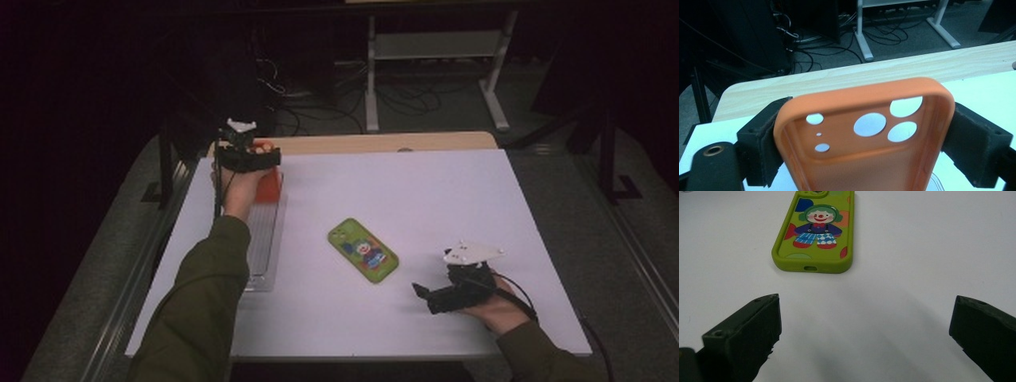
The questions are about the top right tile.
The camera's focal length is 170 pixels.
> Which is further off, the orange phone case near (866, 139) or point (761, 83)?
point (761, 83)
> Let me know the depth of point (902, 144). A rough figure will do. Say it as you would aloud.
nine centimetres
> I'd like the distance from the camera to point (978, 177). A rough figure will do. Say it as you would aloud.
seven centimetres
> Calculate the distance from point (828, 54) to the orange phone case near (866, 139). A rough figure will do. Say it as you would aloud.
one hundred thirty-nine centimetres
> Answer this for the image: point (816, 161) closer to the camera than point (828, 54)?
yes
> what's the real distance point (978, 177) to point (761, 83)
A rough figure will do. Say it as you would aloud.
thirty-four centimetres
